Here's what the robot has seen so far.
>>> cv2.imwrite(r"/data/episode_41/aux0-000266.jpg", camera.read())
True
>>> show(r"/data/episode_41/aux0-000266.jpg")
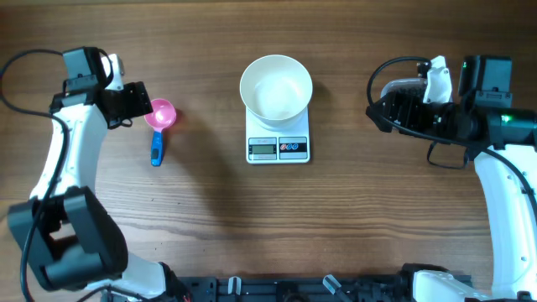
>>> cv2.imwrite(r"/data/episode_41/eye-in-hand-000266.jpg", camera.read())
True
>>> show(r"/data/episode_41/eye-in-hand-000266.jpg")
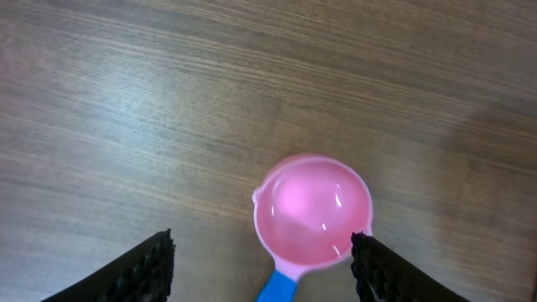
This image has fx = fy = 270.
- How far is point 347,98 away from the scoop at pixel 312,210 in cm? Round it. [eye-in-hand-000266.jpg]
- 9 cm
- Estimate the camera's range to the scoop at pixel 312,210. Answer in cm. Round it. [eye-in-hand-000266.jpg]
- 20 cm
